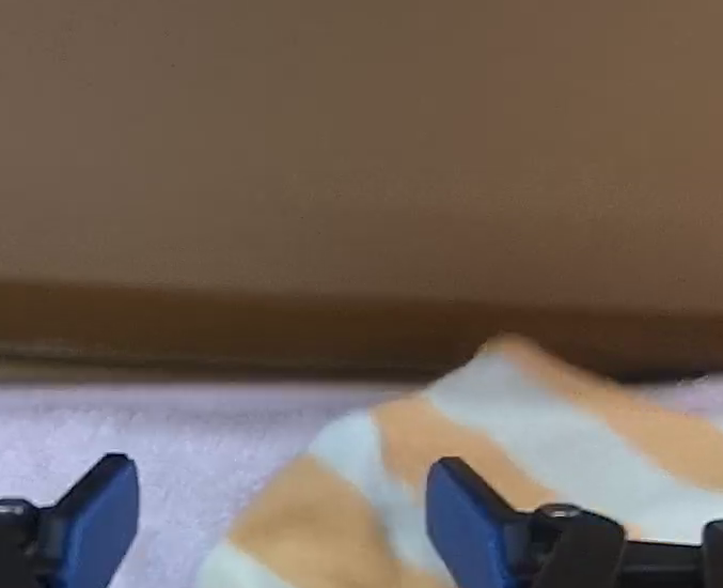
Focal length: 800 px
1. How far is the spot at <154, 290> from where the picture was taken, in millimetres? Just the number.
213
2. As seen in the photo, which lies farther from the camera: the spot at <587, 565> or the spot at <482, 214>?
spot at <482, 214>
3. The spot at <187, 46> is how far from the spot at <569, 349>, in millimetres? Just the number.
138
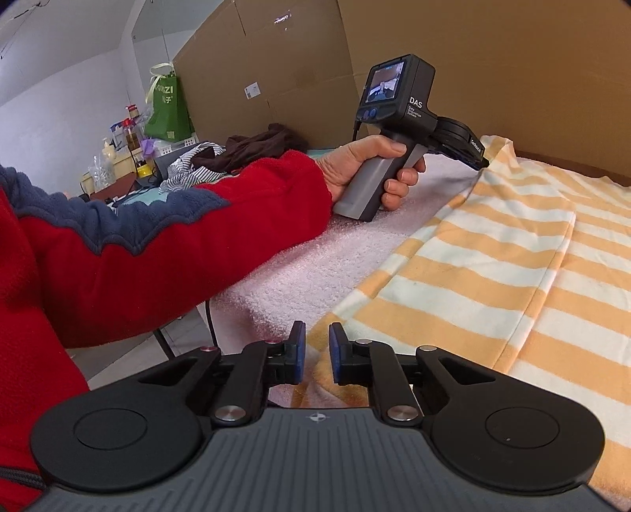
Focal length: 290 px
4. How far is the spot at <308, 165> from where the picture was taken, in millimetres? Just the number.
272
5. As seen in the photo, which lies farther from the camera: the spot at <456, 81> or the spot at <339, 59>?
spot at <339, 59>
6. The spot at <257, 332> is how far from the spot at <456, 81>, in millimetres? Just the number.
459
